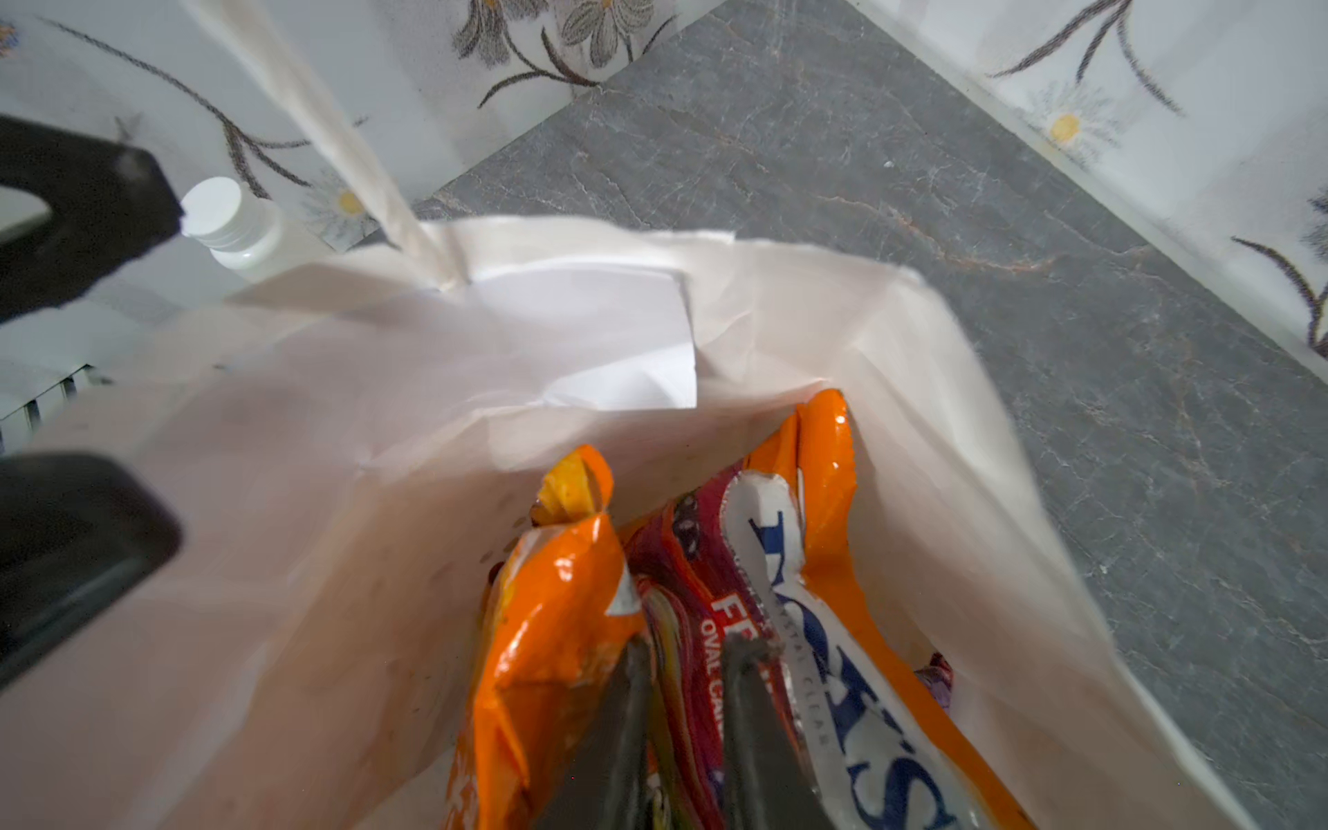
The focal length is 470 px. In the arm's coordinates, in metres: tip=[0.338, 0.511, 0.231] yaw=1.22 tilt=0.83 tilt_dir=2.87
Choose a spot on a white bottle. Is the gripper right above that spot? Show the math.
White bottle: pixel (260, 243)
Going straight down, the gripper lands at: (692, 640)
Gap right in the picture ≈ -0.278 m
Gap up in the picture ≈ 0.210 m
Picture right, in the arm's axes = (cos(yaw), sin(yaw)) = (cos(1.22), sin(1.22)) = (0.344, 0.939)
Picture up, in the arm's axes = (-sin(yaw), cos(yaw)) = (-0.939, 0.344)
Move = gap right * picture right + gap up * picture up = -0.278 * (0.344, 0.939) + 0.210 * (-0.939, 0.344) = (-0.293, -0.189) m
Goal = tip + move = (0.338, 0.511) + (-0.293, -0.189) = (0.045, 0.322) m
Length of the move = sqrt((-0.293)^2 + (-0.189)^2) = 0.349 m
Lined up (within 0.02 m)? 0.349 >= 0.02, so no
